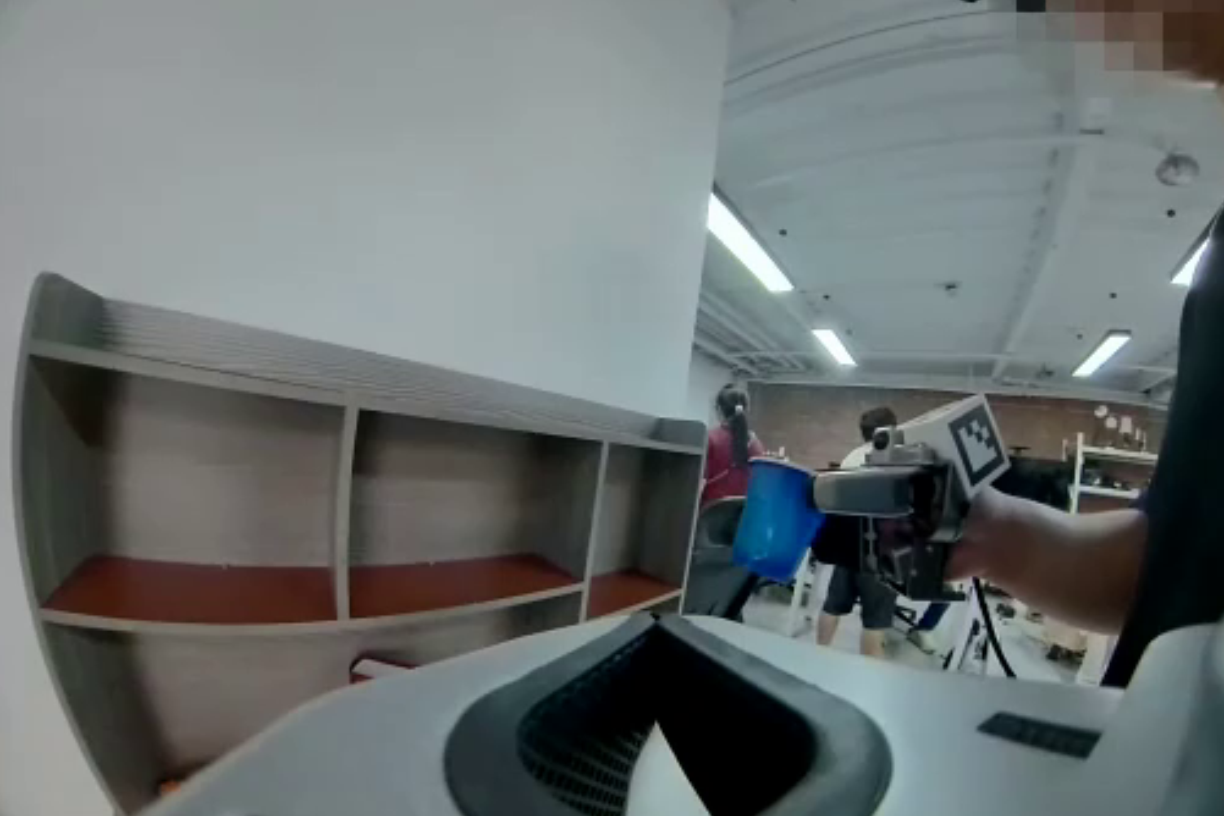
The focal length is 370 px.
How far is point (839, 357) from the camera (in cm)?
379.5
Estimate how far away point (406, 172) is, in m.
0.364
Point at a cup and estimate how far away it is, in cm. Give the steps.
Pixel: (778, 528)
Edges: (743, 513), (817, 528)
Apparent size = √((817 - 743)² + (528 - 513)²) = 76 px
Physical size ≈ 5.1 cm
Depth = focal length × physical size / apparent size = 370 × 5.1 / 76 = 24.8 cm
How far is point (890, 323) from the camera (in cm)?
336.3
